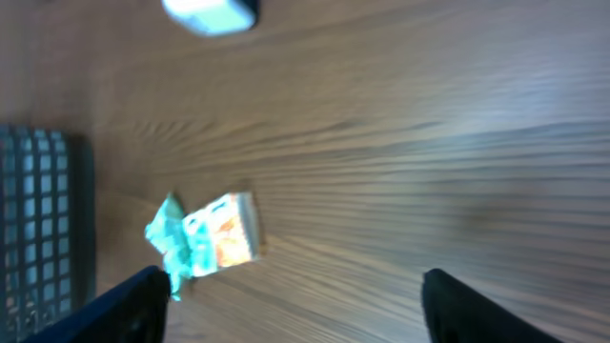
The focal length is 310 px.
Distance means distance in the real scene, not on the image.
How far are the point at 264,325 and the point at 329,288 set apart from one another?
104 mm

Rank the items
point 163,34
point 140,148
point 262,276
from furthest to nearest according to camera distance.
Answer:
point 140,148 > point 163,34 > point 262,276

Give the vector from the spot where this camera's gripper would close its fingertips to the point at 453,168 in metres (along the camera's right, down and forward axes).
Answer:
(0.116, -0.036, 0.142)

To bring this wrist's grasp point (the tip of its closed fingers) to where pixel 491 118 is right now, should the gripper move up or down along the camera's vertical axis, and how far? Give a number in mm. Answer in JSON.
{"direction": "up", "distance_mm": 72}

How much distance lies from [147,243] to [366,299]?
0.357 metres

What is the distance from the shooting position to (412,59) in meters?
0.250

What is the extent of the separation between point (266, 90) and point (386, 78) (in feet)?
0.435

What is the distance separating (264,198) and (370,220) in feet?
0.403

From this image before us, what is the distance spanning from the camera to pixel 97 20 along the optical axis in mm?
540

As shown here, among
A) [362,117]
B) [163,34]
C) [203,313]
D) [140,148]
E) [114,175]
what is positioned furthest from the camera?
[114,175]

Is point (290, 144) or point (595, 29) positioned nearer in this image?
point (595, 29)

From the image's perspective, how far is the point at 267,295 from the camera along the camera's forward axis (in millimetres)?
345

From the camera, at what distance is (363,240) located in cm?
27.9

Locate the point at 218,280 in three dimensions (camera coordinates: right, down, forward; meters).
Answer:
(-0.105, 0.139, 0.388)

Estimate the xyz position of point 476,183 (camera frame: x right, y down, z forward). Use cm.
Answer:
(12.9, 1.0, 22.8)

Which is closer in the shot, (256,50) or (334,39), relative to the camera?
(334,39)

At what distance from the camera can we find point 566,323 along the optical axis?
20.2 centimetres

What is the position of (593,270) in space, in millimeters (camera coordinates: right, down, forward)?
(184, 63, 194)

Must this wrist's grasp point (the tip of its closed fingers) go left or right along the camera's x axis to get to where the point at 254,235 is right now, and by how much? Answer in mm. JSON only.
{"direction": "left", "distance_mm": 52}

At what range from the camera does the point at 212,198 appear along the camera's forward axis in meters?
0.389

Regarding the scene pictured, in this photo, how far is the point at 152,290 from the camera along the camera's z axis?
0.263ft

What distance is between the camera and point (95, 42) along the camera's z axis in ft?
1.795

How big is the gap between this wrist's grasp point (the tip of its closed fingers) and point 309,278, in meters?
0.231

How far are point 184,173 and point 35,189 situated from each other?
27.4 centimetres

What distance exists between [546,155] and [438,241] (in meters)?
0.095

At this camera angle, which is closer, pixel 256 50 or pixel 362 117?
pixel 362 117

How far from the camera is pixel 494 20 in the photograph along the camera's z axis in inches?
8.59
